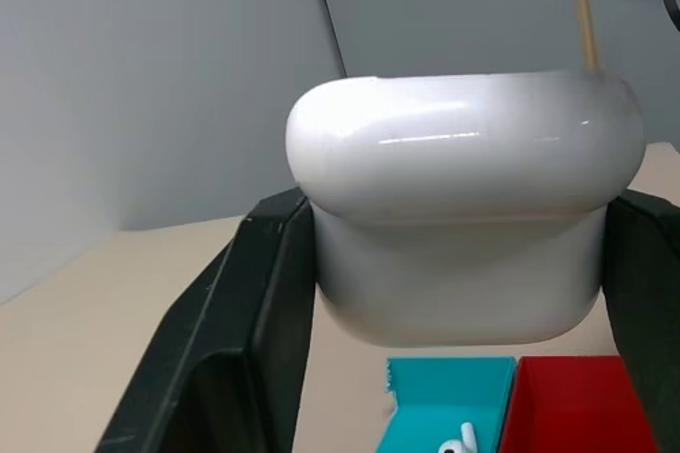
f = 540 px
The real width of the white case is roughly 4 cm.
